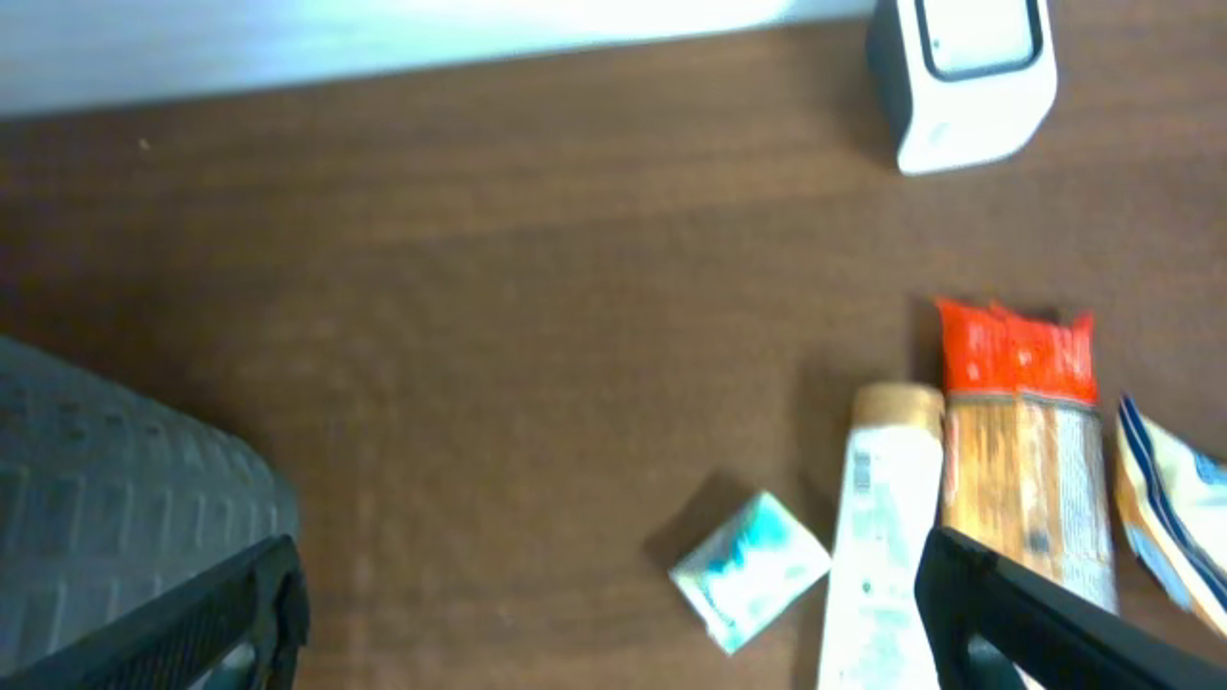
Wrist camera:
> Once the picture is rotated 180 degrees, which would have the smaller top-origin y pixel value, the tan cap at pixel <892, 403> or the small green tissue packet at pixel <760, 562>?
The small green tissue packet.
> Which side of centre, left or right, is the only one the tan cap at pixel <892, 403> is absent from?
Left.
